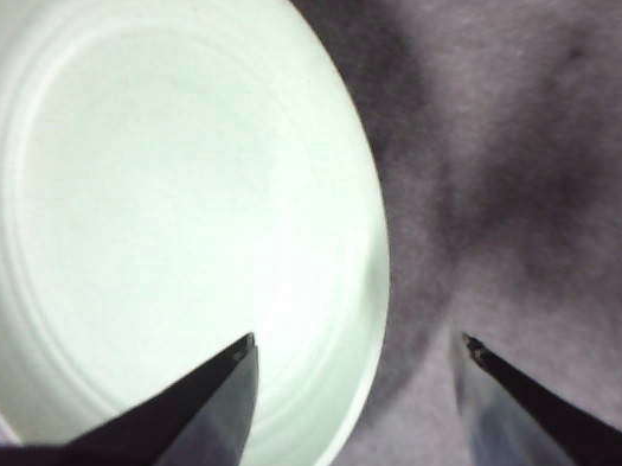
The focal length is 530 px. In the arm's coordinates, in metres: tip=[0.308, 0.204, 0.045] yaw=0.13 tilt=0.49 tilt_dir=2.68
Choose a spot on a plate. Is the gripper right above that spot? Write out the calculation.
Plate: at (175, 189)
Going straight down, the gripper lands at: (375, 334)
Gap right in the picture: about -0.085 m
Gap up in the picture: about 0.039 m
Picture right, in the arm's axes = (cos(yaw), sin(yaw)) = (cos(0.13), sin(0.13)) = (0.992, 0.130)
Picture up, in the arm's axes = (-sin(yaw), cos(yaw)) = (-0.130, 0.992)
Move = gap right * picture right + gap up * picture up = -0.085 * (0.992, 0.130) + 0.039 * (-0.130, 0.992) = (-0.089, 0.028) m
Goal = tip + move = (0.308, 0.204) + (-0.089, 0.028) = (0.219, 0.232) m
Distance to move = sqrt((-0.089)^2 + 0.028^2) = 0.093 m
Lined up (within 0.02 m)? 0.093 >= 0.02, so no
